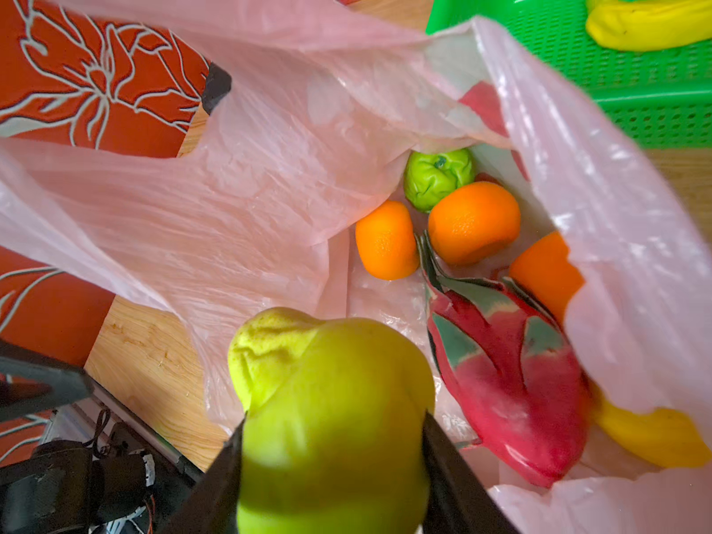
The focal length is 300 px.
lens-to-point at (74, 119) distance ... 50.0 cm
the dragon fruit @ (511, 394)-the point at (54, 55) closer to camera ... the dragon fruit @ (511, 394)
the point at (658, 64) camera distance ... 28.1 cm
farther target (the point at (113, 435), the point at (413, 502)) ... the point at (113, 435)
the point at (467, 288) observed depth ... 22.0 cm
